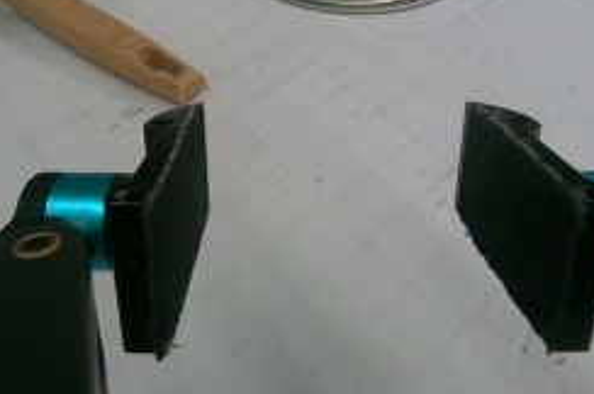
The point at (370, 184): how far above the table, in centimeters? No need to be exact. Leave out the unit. 0
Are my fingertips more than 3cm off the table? Yes.
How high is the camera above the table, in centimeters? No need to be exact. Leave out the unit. 17
